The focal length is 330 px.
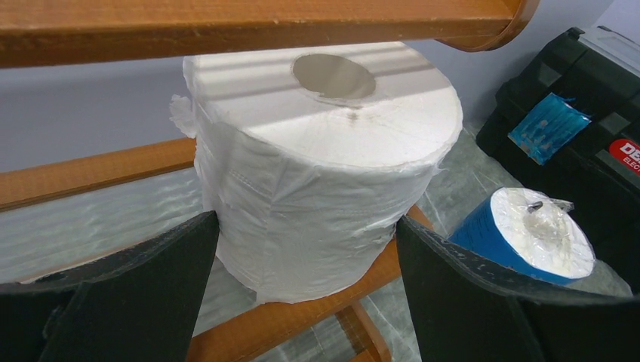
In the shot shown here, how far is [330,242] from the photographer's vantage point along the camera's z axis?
4.88 inches

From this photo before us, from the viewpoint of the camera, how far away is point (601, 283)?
1.450ft

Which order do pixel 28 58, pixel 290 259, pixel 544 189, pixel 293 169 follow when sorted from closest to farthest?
pixel 28 58
pixel 293 169
pixel 290 259
pixel 544 189

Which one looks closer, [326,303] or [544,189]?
[326,303]

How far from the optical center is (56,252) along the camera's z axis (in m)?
0.302

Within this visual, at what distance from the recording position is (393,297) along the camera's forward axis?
14.03 inches

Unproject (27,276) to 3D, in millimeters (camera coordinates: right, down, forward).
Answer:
(-257, 82, 284)

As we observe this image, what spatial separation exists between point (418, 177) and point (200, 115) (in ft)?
0.253

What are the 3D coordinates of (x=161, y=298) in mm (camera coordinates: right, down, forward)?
(-47, 35, 97)

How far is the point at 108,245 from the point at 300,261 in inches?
10.80

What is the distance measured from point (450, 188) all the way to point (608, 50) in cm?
27.0

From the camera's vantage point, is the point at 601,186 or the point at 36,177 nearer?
the point at 36,177

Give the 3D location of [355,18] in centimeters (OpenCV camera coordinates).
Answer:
(1.0, -4.4, 8.7)

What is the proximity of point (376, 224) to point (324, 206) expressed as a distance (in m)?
0.026

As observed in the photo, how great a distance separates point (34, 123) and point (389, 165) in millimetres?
301

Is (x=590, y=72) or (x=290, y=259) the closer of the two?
(x=290, y=259)

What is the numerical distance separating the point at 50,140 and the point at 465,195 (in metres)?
0.504

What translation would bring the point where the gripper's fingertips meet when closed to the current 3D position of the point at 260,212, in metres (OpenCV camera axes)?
(-0.015, -0.007, -0.034)

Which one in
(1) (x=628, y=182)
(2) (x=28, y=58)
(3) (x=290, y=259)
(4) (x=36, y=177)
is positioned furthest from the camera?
(1) (x=628, y=182)

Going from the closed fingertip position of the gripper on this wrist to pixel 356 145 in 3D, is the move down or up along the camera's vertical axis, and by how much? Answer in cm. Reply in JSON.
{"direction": "up", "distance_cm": 2.9}

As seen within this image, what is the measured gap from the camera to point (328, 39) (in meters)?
0.088

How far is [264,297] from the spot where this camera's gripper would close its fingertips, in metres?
0.043

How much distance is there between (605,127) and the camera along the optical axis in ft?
1.347

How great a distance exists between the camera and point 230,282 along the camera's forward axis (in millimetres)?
322

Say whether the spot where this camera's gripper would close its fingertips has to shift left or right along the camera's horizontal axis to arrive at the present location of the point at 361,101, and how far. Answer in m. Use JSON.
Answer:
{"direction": "right", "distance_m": 0.022}

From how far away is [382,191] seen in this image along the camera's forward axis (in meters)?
0.106

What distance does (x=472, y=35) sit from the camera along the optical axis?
0.404ft
